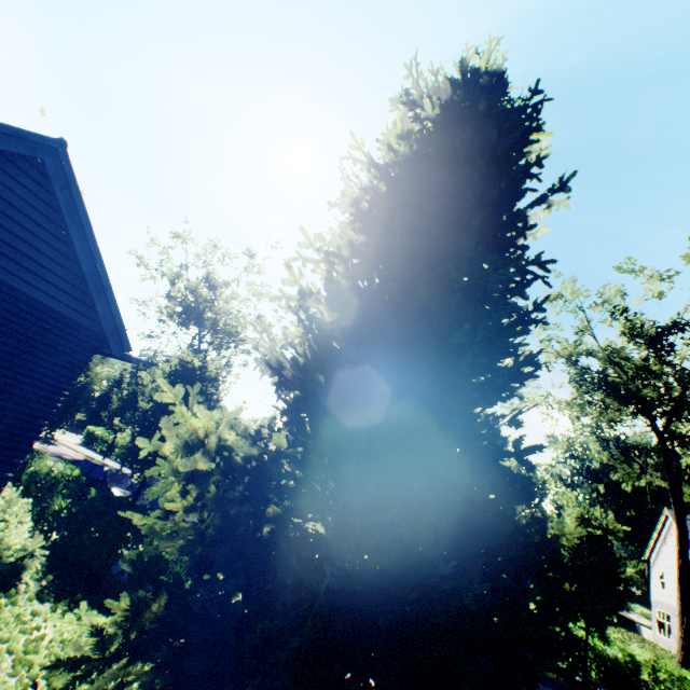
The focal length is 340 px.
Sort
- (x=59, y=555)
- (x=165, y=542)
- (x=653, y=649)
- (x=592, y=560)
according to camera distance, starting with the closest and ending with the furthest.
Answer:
(x=592, y=560) → (x=165, y=542) → (x=59, y=555) → (x=653, y=649)

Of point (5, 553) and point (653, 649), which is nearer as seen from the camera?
point (5, 553)

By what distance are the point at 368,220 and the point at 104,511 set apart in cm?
954

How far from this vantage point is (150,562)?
25.0ft

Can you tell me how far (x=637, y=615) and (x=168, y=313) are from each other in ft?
240

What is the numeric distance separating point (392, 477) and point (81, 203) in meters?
6.57

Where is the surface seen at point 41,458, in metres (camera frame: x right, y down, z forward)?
(-9.97, 3.74, 11.34)

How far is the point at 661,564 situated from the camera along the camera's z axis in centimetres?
3247

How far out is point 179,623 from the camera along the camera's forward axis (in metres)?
3.26

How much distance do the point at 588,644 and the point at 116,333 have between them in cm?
2295

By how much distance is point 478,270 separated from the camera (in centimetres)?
675

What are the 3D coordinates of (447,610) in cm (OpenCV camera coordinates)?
(93, 239, 311)

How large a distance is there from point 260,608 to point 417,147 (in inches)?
292

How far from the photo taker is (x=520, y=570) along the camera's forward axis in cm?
394

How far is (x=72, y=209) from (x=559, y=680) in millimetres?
21710

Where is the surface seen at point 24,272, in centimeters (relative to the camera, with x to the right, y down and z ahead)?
(-532, -121, 572)

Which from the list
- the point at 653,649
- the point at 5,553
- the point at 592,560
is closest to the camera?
the point at 592,560

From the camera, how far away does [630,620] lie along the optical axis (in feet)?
131

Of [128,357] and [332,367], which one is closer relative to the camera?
[332,367]

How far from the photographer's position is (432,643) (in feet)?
9.41

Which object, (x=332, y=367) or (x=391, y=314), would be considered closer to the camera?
(x=391, y=314)

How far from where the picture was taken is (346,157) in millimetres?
7504

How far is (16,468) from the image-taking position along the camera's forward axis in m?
6.00
